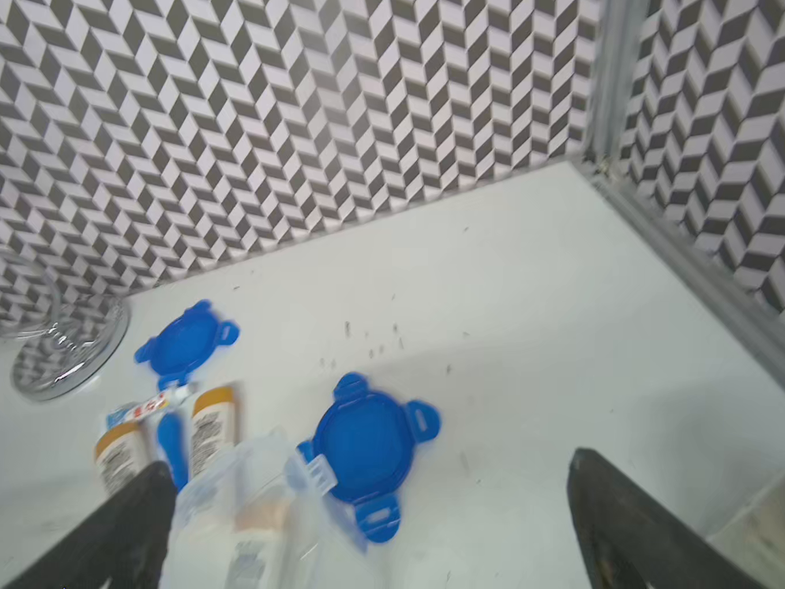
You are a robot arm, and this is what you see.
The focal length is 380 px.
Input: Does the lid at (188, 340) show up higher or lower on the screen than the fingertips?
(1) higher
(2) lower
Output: (1)
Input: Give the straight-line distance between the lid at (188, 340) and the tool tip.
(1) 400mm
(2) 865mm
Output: (1)
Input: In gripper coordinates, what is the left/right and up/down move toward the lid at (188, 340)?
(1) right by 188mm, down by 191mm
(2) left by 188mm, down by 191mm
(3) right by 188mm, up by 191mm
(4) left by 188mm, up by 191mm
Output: (2)
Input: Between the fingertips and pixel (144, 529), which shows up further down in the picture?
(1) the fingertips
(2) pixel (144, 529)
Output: (2)
